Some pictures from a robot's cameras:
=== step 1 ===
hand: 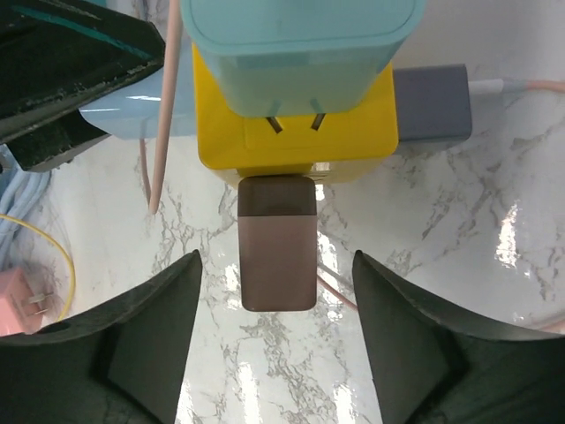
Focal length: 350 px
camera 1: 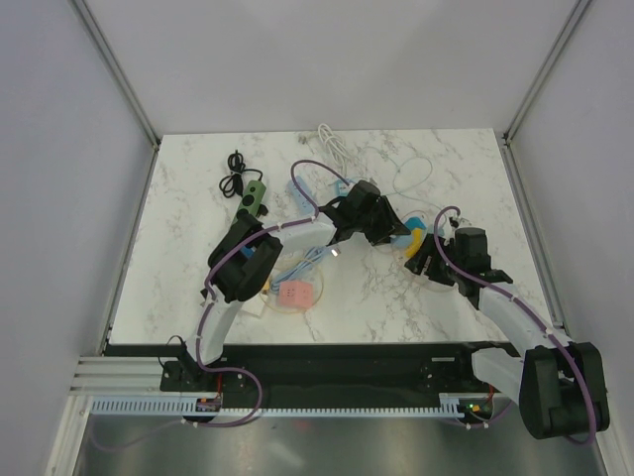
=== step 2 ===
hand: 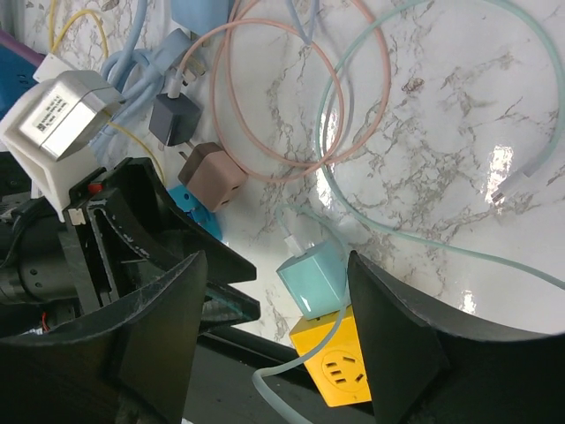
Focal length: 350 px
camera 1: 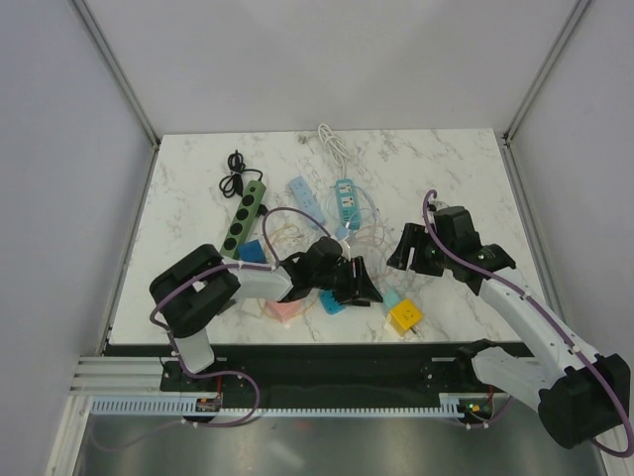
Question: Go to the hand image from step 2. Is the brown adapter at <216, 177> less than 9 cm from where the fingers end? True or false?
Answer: False

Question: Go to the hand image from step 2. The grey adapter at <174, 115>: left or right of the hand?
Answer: Left

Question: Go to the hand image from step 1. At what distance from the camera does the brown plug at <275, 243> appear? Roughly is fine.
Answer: ~11 cm

